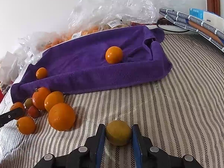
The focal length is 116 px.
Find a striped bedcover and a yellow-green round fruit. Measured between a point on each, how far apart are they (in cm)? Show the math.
Striped bedcover: at (191, 111), depth ≈ 12.6 cm
Yellow-green round fruit: at (118, 132), depth ≈ 10.7 cm
Gap in the image plane ≈ 9.4 cm
Depth gap = 12.6 - 10.7 = 1.9 cm
Total distance = √(gap in the image plane² + depth gap²) = √(9.4² + 1.9²) = 9.6 cm
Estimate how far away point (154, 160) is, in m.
0.070
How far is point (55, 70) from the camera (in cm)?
26.8
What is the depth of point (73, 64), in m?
0.262
